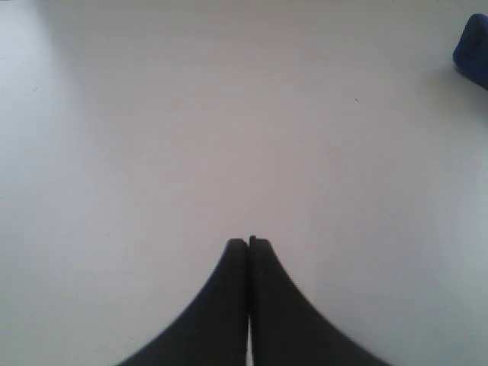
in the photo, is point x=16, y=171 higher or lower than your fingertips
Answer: higher
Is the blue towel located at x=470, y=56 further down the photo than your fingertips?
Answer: no
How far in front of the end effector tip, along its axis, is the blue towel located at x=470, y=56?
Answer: 33.6 centimeters
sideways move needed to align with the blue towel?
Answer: right by 25.0 centimeters
